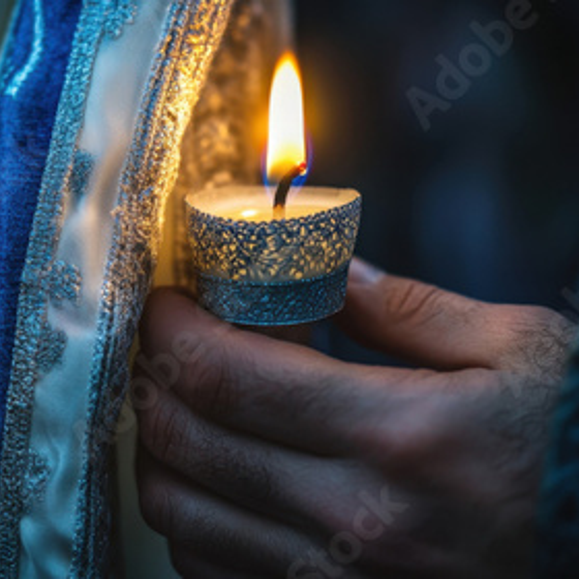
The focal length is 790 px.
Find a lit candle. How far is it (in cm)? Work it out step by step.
Pixel: (276, 230)
Edge pixels: (261, 325), (292, 56)
Apparent size = sqrt((292 - 261)^2 + (325 - 56)^2) = 271 px
Real size ≈ 6.5 cm
Distance from the camera = focal length * real size / apparent size = 790 * 6.5 / 271 = 18.9 cm
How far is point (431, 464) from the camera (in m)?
0.19
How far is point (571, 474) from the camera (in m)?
0.17
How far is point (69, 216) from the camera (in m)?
0.20
